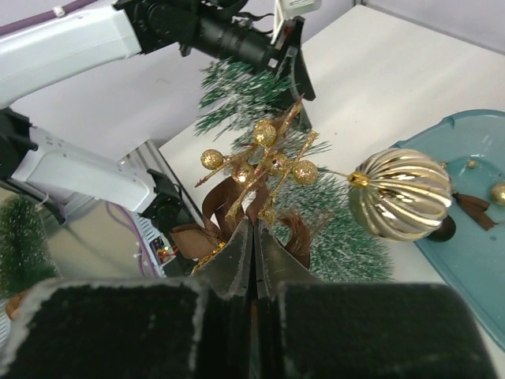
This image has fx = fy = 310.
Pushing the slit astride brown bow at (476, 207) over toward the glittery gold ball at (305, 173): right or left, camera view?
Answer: left
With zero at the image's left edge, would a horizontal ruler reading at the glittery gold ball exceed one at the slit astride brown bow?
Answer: no
